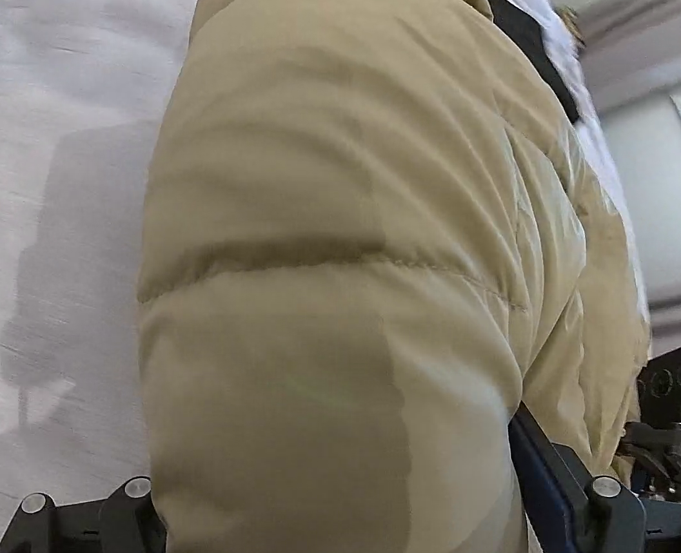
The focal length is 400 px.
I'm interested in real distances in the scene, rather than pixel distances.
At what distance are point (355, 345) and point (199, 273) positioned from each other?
0.118ft

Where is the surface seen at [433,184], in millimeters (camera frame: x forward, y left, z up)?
(85, -20, 21)

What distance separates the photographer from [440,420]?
7.1cm

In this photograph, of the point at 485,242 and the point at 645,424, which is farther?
the point at 645,424

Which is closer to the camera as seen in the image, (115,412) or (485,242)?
(485,242)

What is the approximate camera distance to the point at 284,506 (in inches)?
2.58

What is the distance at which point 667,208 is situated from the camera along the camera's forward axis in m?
1.120

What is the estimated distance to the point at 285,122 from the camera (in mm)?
84

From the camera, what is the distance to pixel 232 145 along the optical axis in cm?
8.4

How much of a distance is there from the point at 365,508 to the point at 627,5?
2.288 m

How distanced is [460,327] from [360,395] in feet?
0.082

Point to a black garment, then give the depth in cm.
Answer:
(523, 26), 59.2 cm

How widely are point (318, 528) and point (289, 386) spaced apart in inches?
1.12

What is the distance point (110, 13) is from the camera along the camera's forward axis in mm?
199

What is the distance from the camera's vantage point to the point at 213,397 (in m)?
0.072

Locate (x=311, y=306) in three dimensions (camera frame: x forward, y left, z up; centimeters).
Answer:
(7.4, 0.5, -0.6)

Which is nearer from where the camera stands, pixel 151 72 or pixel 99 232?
pixel 99 232

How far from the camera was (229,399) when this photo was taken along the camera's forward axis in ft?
0.233
